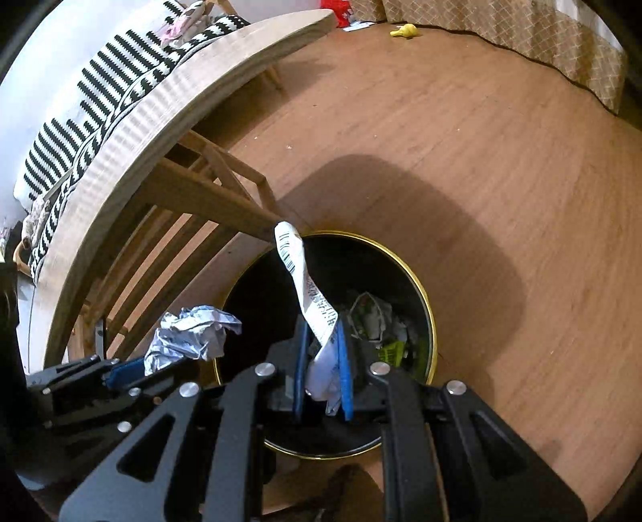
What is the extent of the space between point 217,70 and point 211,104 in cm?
4.7

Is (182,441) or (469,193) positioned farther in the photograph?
(469,193)

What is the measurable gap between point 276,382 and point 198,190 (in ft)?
0.829

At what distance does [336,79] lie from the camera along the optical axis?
879 millimetres

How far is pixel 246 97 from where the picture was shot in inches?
40.99

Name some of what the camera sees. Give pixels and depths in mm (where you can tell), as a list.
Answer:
- light wooden table (180, 92): 166 mm
- black-and-white striped cloth (100, 100)
- patterned curtain (541, 40)

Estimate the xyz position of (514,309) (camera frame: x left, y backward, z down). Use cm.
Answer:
(-39.8, -38.9, 9.4)

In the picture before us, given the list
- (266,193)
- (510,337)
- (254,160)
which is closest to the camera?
(510,337)

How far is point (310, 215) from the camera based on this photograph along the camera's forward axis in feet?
2.068

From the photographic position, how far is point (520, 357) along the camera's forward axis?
0.353 metres

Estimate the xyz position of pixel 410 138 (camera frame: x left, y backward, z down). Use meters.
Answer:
(-0.260, -0.624, -0.367)

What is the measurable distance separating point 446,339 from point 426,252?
0.615 ft

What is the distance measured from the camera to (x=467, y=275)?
44.8 cm

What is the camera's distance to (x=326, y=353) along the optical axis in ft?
0.344

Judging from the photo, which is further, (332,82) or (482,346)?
(332,82)

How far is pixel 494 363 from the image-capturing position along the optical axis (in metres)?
0.369

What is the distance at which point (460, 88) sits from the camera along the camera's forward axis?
64.6 cm

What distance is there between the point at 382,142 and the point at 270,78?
2.960ft
